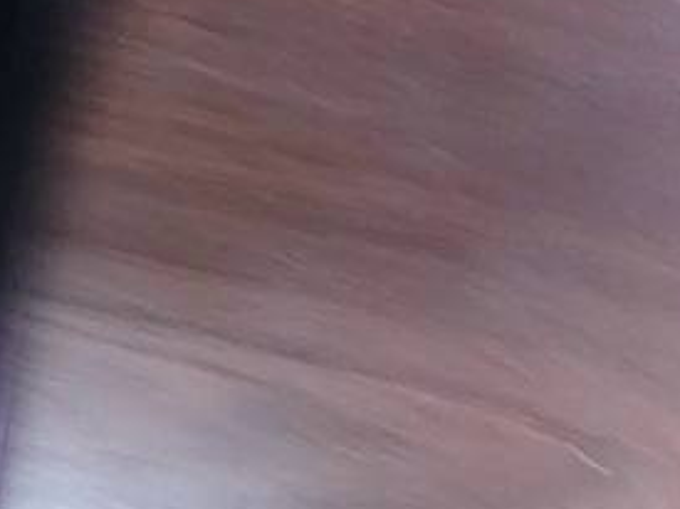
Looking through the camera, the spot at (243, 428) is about 0.167 m away.
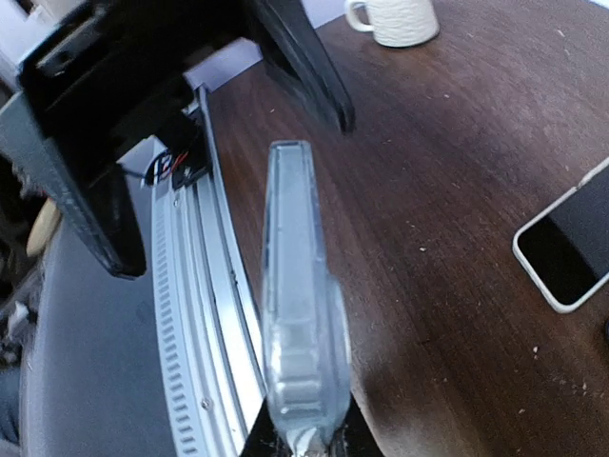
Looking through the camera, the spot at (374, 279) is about 0.259 m away.
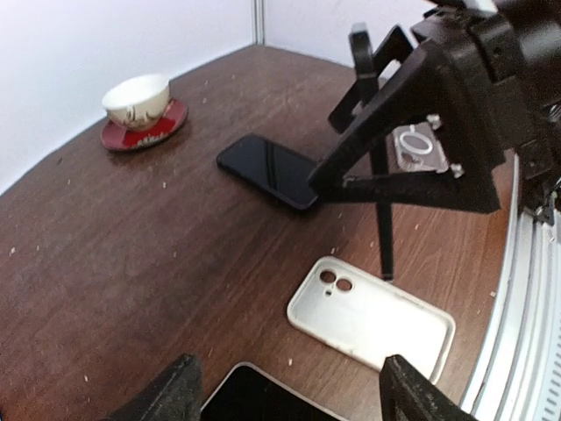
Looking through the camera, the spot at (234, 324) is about 0.252 m away.
